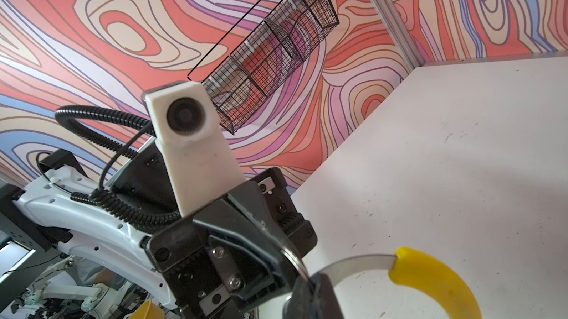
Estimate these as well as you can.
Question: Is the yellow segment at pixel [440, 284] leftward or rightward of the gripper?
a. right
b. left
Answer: a. right

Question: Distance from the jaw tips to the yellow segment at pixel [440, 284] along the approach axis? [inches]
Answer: 0.6 inches

